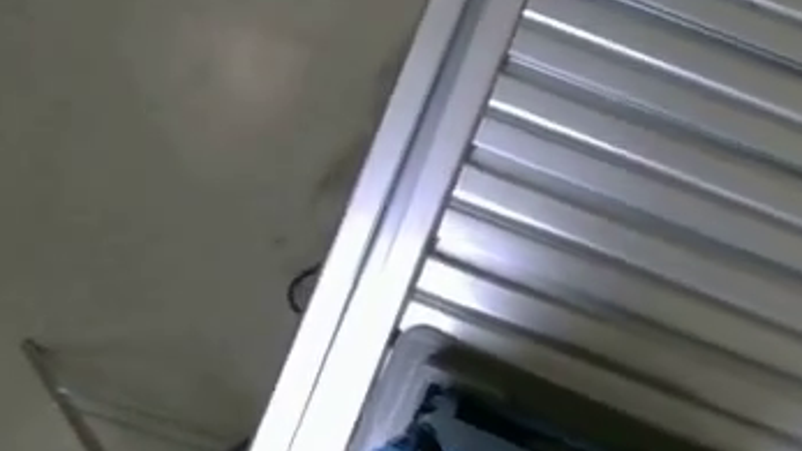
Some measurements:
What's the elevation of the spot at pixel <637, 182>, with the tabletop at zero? Approx. 0.0 cm.
